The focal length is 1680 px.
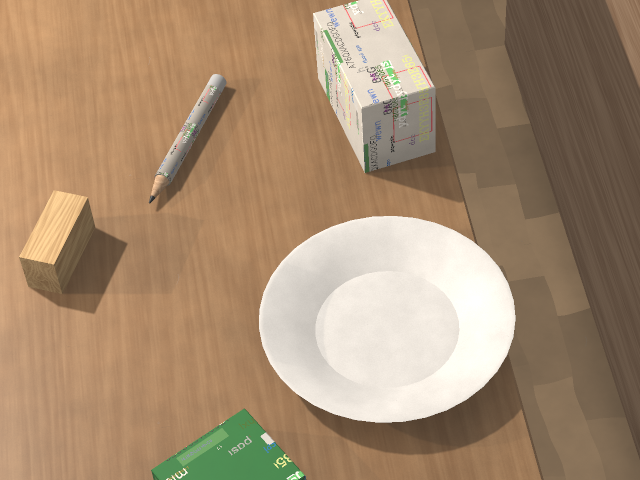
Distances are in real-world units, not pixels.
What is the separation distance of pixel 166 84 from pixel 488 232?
985 mm

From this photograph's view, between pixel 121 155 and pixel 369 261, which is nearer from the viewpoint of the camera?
pixel 369 261

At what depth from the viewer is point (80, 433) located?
1214 mm

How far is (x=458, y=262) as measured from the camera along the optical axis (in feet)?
4.188

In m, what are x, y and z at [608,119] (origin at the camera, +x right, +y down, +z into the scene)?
(0.340, -0.142, 1.982)

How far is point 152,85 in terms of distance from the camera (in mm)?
1432

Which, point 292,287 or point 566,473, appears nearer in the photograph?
point 292,287

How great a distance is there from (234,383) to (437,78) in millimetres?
1364

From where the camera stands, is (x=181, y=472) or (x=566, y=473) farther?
(x=566, y=473)

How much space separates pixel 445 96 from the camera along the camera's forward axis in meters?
2.507

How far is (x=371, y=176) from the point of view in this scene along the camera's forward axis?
1.354m

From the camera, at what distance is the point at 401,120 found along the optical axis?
1.323 metres

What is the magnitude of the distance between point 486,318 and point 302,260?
14.8 centimetres

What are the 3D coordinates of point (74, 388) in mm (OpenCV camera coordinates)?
(-181, 109, 1239)

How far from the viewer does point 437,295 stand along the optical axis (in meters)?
1.270

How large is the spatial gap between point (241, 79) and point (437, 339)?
1.051 ft

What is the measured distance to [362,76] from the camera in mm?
1318
